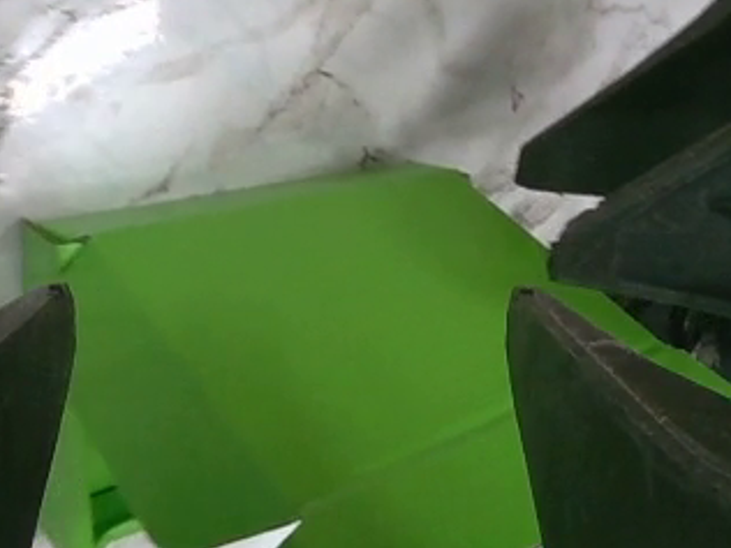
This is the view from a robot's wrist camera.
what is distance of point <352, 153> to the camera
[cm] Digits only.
27.3
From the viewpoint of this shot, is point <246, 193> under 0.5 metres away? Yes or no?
yes
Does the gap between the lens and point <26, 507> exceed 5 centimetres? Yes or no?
yes
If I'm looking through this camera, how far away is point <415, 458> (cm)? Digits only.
17.8
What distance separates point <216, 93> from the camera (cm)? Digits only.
23.4
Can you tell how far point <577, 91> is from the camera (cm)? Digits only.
34.2
